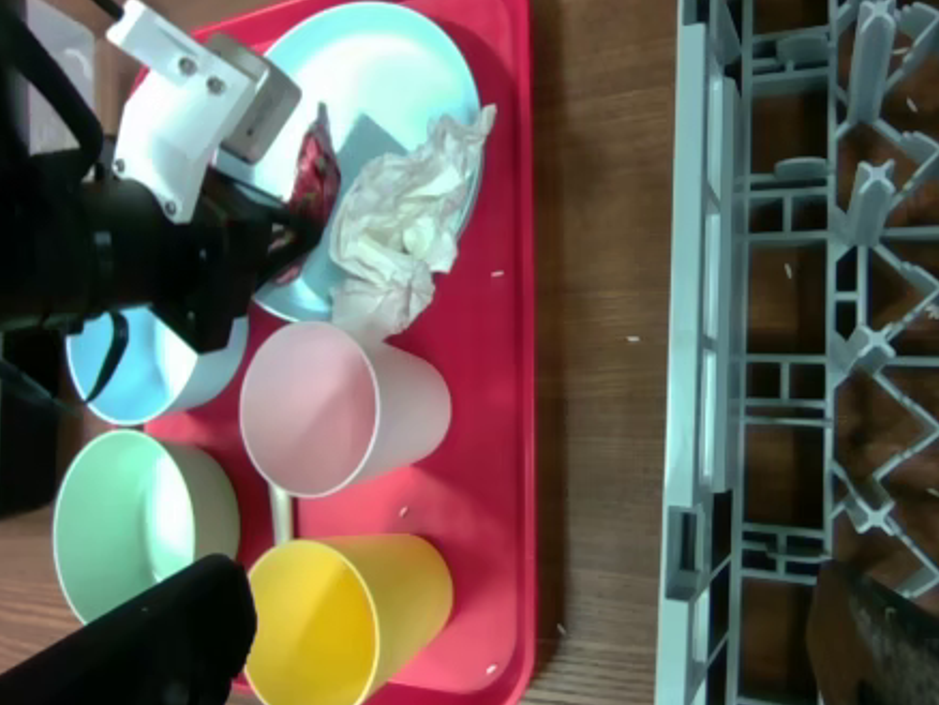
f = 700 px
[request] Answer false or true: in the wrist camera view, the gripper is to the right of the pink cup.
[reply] True.
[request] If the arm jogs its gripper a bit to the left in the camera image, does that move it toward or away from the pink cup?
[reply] Toward.
